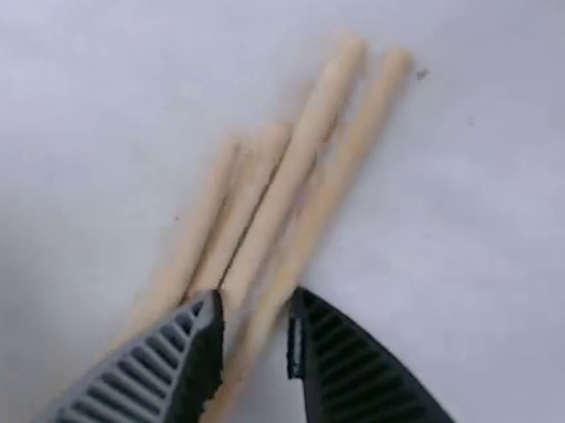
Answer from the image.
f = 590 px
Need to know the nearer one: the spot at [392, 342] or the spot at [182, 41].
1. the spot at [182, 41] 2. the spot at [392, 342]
1. the spot at [182, 41]
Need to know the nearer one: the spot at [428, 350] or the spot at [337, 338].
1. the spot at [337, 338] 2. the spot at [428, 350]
1. the spot at [337, 338]
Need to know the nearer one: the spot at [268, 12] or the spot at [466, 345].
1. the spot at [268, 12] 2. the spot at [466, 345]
1. the spot at [268, 12]
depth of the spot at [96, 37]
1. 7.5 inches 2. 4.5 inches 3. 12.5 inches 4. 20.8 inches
2. 4.5 inches
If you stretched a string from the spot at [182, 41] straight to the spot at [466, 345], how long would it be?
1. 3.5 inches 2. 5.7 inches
1. 3.5 inches
